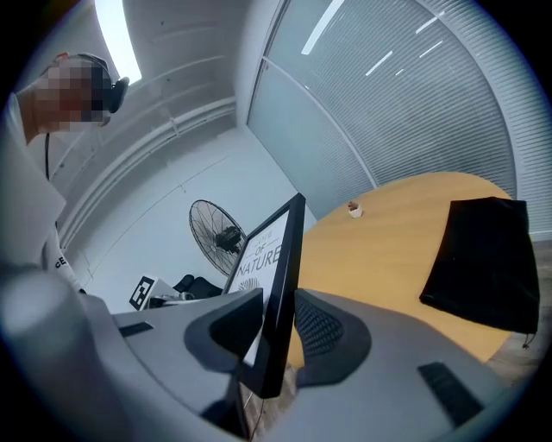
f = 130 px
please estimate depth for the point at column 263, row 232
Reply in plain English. 17.9 cm, roughly.
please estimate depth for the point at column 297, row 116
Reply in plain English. 111.6 cm, roughly.
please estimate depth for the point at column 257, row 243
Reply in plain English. 17.8 cm, roughly.
